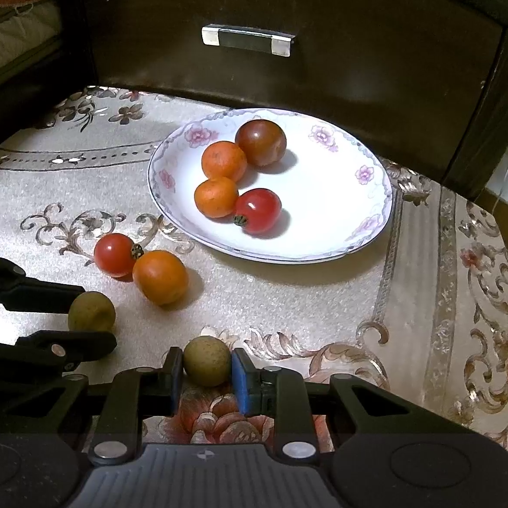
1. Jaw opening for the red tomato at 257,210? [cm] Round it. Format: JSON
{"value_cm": 3}
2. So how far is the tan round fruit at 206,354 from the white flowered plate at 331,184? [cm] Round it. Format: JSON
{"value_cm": 18}
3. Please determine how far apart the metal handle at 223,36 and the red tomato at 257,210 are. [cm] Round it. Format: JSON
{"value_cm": 19}
